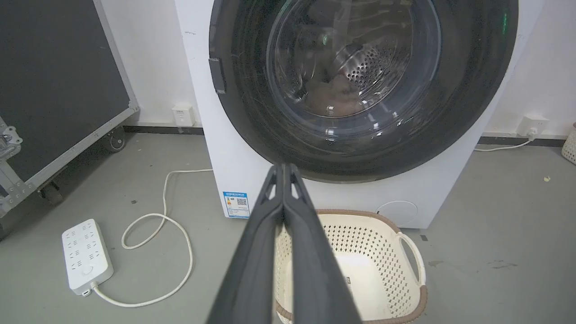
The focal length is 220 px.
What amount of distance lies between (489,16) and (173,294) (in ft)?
2.70

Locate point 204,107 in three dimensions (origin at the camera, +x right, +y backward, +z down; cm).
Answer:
(-17.4, -46.9, -10.5)

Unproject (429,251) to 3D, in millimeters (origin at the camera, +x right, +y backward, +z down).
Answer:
(410, -614, 270)

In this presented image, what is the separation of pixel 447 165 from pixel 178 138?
3.794 ft

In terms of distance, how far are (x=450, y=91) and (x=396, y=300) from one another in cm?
43.6

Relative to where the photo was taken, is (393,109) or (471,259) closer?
(393,109)

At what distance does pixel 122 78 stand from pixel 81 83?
0.755ft

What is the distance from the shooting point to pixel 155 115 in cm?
115.4

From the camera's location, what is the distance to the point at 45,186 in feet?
2.39

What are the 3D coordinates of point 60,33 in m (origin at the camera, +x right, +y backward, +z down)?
(-0.759, -0.690, -0.417)

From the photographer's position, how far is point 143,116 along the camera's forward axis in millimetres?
1163

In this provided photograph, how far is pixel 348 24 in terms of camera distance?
38.0 centimetres

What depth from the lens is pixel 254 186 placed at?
1.948ft

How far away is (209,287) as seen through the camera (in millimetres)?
546

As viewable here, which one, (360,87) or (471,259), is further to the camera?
(471,259)

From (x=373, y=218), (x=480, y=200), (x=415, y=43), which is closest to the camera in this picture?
(x=415, y=43)

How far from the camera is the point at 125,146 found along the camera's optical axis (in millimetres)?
1108

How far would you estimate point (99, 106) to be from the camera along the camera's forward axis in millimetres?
890

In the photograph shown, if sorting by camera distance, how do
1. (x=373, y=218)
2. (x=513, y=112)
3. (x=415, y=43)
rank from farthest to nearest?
1. (x=513, y=112)
2. (x=373, y=218)
3. (x=415, y=43)

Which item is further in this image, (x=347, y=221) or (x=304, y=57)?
(x=347, y=221)

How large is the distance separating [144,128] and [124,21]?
1.741 feet

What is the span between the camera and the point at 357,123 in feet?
1.56

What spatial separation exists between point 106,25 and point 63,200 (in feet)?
2.41
